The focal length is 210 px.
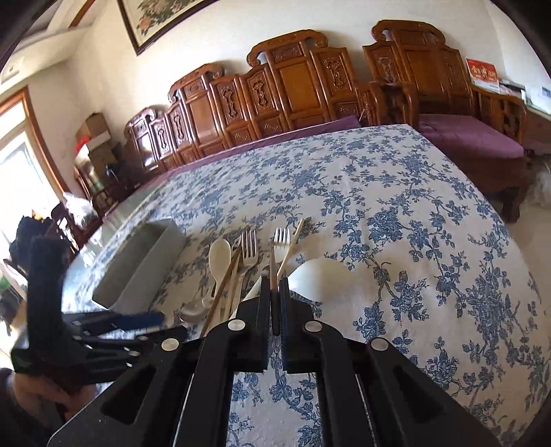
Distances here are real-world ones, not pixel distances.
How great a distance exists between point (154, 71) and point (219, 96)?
2.414ft

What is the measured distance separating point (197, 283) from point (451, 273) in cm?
32.8

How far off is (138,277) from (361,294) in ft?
0.997

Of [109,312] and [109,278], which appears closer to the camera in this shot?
[109,312]

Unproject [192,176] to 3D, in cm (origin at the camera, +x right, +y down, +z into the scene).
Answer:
(-30.7, -21.0, 73.7)

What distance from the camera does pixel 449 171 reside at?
0.284m

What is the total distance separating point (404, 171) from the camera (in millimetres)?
330

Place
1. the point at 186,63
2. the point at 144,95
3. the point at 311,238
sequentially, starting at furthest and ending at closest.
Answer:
the point at 144,95 > the point at 186,63 > the point at 311,238

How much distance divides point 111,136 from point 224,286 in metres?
2.463

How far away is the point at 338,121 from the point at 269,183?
2.824 feet

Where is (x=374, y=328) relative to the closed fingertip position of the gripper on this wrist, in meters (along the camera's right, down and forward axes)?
(0.091, 0.052, 0.035)

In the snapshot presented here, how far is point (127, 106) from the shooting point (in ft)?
4.558

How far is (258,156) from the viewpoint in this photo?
628 mm

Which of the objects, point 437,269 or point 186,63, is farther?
point 186,63

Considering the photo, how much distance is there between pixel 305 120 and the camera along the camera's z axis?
1.156 meters

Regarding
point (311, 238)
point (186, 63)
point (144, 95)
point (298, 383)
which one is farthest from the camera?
point (144, 95)

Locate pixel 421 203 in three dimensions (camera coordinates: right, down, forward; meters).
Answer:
(0.217, -0.042, 0.258)

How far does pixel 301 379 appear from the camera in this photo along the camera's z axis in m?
0.152

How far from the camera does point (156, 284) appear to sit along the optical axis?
0.991ft

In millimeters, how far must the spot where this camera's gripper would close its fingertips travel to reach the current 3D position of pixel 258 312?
38

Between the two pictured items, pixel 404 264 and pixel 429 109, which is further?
pixel 429 109

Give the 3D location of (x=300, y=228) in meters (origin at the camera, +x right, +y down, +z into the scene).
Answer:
(0.036, -0.005, 0.300)

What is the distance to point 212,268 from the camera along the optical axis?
11.37 inches

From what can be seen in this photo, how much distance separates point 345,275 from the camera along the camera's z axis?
0.676ft

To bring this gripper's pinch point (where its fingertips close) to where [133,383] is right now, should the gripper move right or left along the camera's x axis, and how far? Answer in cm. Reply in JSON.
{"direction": "left", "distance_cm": 4.5}

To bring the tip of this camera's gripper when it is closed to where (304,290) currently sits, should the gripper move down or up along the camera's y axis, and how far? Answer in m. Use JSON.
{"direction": "down", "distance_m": 0.020}

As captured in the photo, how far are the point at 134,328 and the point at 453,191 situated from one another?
481 millimetres
